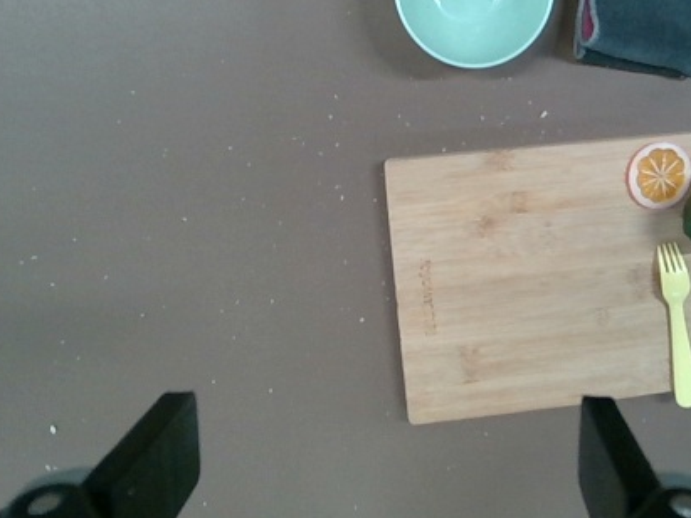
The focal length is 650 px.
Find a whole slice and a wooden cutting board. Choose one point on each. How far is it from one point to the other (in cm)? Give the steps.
Whole slice: at (659, 170), depth: about 55.4 cm
Wooden cutting board: at (532, 310), depth: about 56.8 cm
Gap across the image: about 16.2 cm
Depth gap = 56.8 - 55.4 = 1.4 cm
Total distance = sqrt(gap across the image^2 + depth gap^2) = sqrt(16.2^2 + 1.4^2) = 16.3 cm
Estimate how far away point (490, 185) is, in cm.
54.6
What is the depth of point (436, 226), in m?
0.55
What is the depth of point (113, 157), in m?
0.53
